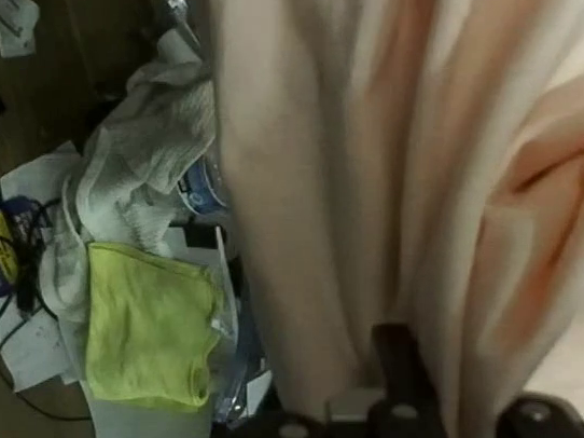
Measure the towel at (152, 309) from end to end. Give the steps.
True span ≈ 16.5 cm
Opposite edges: (149, 406), (155, 256)
Span in the image = √((155 - 149)² + (406 - 256)²) = 150 px
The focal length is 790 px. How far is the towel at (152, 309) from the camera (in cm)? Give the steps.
Depth = focal length × true span / span in the image = 790 × 16.5 / 150 = 86.9 cm
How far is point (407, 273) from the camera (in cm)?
16.2
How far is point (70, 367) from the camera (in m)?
0.968
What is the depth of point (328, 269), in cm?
18.1
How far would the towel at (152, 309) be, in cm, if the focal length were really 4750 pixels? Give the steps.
Depth = focal length × true span / span in the image = 4750 × 16.5 / 150 = 522.5 cm
